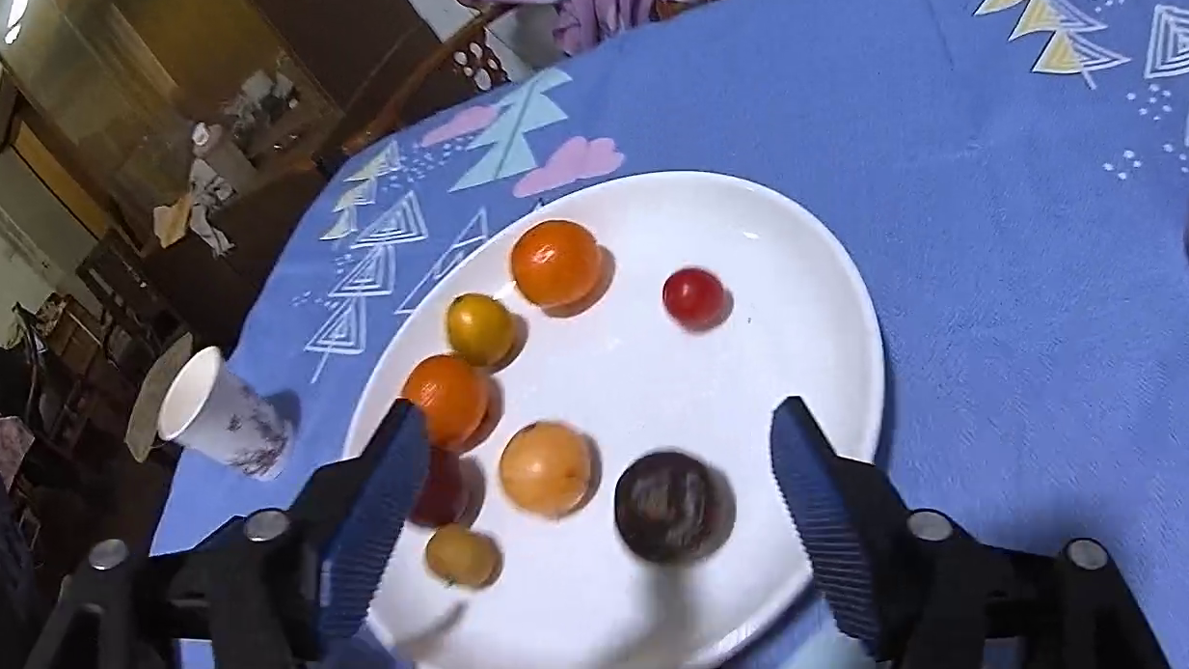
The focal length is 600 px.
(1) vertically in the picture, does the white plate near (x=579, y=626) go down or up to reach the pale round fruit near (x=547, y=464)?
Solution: up
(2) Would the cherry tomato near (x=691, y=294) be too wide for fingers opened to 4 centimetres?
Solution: nope
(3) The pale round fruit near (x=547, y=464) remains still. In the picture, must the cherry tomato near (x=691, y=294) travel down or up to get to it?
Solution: down
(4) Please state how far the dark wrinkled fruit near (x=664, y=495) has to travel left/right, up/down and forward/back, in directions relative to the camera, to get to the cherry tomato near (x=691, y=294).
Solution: right: 1.7 centimetres, then up: 6.5 centimetres, then forward: 6.0 centimetres
